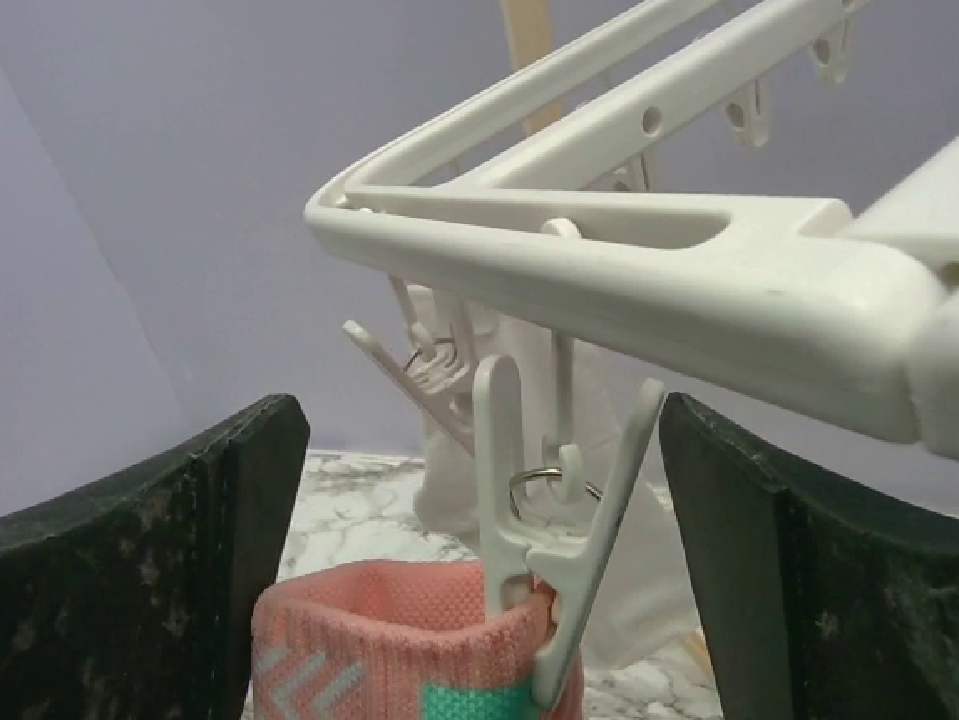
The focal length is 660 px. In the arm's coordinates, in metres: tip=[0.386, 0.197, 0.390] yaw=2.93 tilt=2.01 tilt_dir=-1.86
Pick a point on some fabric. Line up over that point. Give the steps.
Fabric: pixel (362, 640)
Where the gripper would land: (478, 412)
Gap right in the image ≈ -0.016 m
Gap up in the image ≈ -0.057 m
Image right, in the arm's axes = (cos(yaw), sin(yaw)) = (cos(2.93), sin(2.93)) = (-0.978, 0.210)
Image up, in the arm's axes = (-sin(yaw), cos(yaw)) = (-0.210, -0.978)
Move = gap right × image right + gap up × image up = -0.016 × (-0.978, 0.210) + (-0.057) × (-0.210, -0.978) = (0.028, 0.052) m
Goal = tip + move = (0.386, 0.197) + (0.028, 0.052) = (0.414, 0.249) m
Distance to move = √(0.028² + 0.052²) = 0.059 m
Lined up to begin with (within 0.02 m)? 0.059 ≥ 0.02, so no
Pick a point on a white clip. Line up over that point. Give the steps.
White clip: pixel (519, 551)
Where the gripper would land: (478, 412)
Gap right in the image ≈ 0.008 m
Gap up in the image ≈ -0.047 m
Image right, in the arm's axes = (cos(yaw), sin(yaw)) = (cos(2.93), sin(2.93)) = (-0.978, 0.210)
Image up, in the arm's axes = (-sin(yaw), cos(yaw)) = (-0.210, -0.978)
Move = gap right × image right + gap up × image up = 0.008 × (-0.978, 0.210) + (-0.047) × (-0.210, -0.978) = (0.002, 0.048) m
Goal = tip + move = (0.386, 0.197) + (0.002, 0.048) = (0.388, 0.245) m
Distance to move = √(0.002² + 0.048²) = 0.048 m
Lined up to begin with (within 0.02 m)? 0.048 ≥ 0.02, so no
